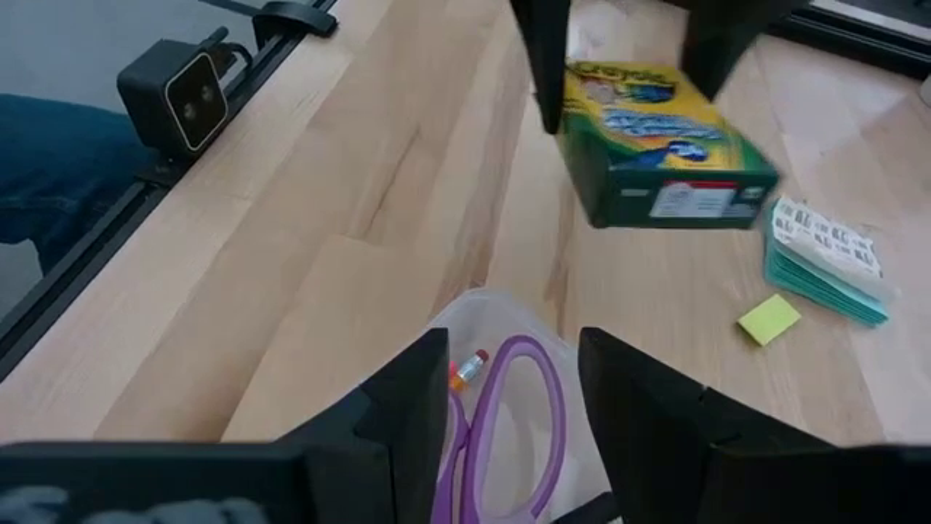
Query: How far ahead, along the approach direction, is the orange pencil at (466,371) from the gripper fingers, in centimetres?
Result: 9.9 centimetres.
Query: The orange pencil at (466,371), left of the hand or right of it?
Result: Left.
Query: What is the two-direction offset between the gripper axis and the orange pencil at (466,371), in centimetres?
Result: 1.1 centimetres to the left / 7.3 centimetres down.
